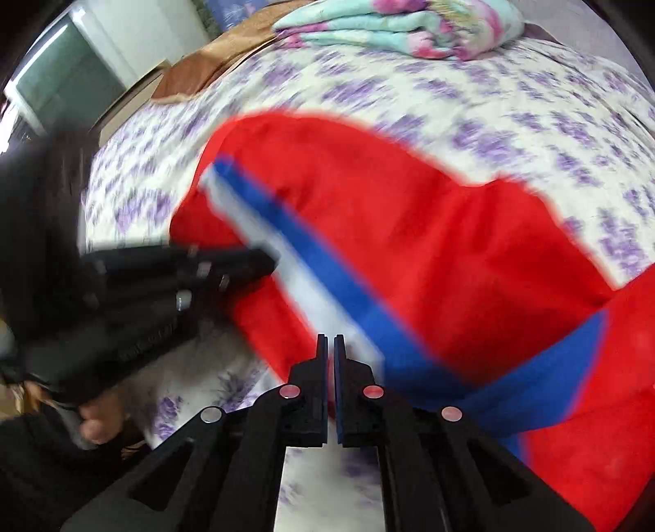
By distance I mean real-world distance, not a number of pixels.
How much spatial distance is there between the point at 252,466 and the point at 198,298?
0.272ft

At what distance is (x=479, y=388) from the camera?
0.325ft

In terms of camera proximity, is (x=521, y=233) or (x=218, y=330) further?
(x=218, y=330)

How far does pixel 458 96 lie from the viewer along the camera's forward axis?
18.6 cm

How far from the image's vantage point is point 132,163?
324mm

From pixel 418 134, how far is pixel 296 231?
0.430 ft

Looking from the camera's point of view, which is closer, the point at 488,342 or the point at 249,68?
the point at 488,342

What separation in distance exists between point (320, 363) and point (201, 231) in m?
0.117

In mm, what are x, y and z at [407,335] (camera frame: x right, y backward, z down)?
(40, -120, 28)

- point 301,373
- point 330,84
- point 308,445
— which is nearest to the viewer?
point 308,445

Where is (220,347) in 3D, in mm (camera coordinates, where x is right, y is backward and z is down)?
(-67, -141, 42)

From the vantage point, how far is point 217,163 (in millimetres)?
153

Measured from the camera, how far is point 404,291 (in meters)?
0.127

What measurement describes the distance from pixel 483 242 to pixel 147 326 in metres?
0.167

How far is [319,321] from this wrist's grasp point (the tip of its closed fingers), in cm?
1.6

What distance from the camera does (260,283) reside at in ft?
0.489

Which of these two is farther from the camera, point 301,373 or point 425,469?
point 301,373

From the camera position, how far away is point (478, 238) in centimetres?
11.8

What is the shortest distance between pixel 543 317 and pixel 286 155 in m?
0.180

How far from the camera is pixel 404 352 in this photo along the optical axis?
119mm

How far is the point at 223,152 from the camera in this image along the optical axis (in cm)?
15.4

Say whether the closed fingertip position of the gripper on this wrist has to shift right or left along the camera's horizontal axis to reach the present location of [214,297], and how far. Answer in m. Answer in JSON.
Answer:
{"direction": "left", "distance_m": 0.062}

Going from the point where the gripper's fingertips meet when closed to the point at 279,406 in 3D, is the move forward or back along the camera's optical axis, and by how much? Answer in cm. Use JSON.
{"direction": "back", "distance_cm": 5.9}

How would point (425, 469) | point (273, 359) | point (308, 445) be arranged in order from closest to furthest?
point (425, 469), point (308, 445), point (273, 359)

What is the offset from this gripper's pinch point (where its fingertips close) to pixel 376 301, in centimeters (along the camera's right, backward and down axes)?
(2.4, -0.2, -2.5)

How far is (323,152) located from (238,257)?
0.089 metres

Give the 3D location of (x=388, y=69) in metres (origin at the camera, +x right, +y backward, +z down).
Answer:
(0.076, -0.233, -0.268)
